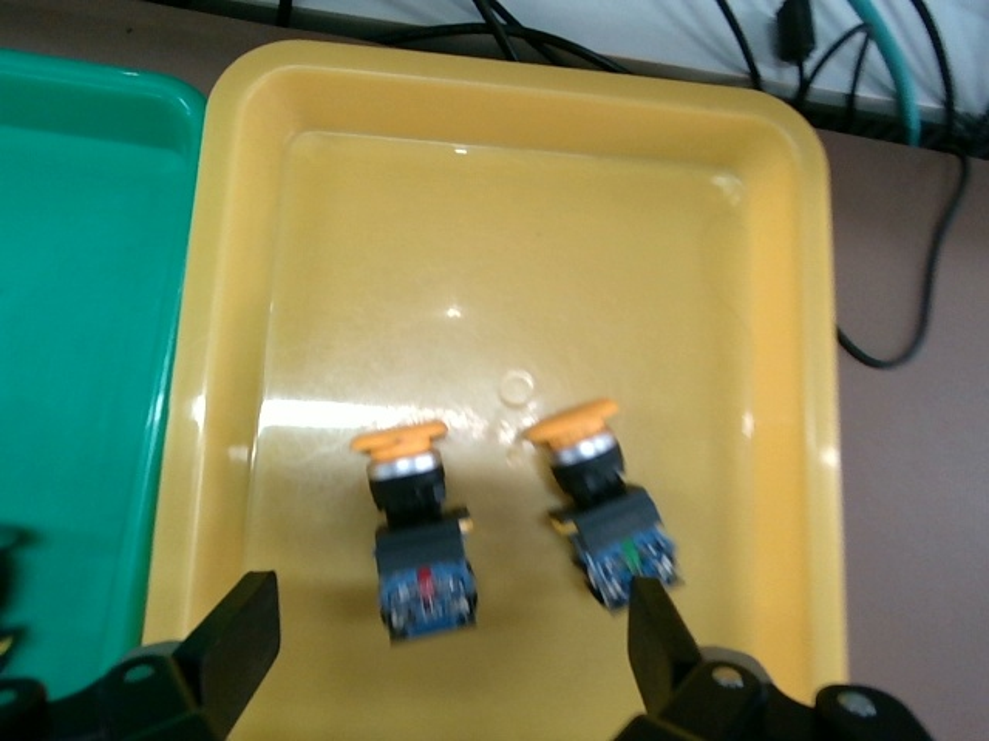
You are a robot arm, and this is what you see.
Given the gripper's current pointing direction, how far ahead of the fingertips is the green tray at (98,139)?
(a) 11.4 centimetres
(b) 7.1 centimetres
(c) 18.3 centimetres
=> a
The green tray at (98,139), left of the hand or right of it?
(a) left
(b) right
=> a
lateral offset of the yellow tray at (479,246) from the gripper fingers? I need it in centimetres.
=> Right by 0.3 centimetres.
How far do the fingertips need to slide left or right to match up with the yellow-orange-capped button at (561,431)?
(a) left by 3.7 centimetres
(b) right by 3.7 centimetres
=> b
How much further along its pointing direction must the tool tip go to reach the level of the yellow-orange-capped button at (561,431)?
(a) 12.6 centimetres
(b) 20.3 centimetres
(c) 7.9 centimetres
=> c
Along the gripper's pointing direction, would the yellow tray at (479,246) lie beyond a 6 centimetres advance?
(a) Yes
(b) No
=> a
